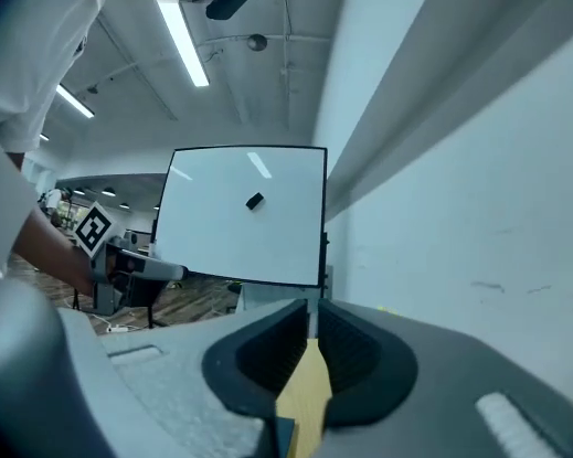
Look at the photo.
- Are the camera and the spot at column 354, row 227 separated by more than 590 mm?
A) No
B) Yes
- B
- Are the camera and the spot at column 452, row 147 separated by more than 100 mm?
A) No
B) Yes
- B
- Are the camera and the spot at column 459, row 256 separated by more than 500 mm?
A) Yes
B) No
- B
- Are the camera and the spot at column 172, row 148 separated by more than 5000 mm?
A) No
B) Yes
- A
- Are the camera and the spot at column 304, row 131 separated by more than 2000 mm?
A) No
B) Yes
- B
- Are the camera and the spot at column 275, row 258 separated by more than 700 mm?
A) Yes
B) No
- A
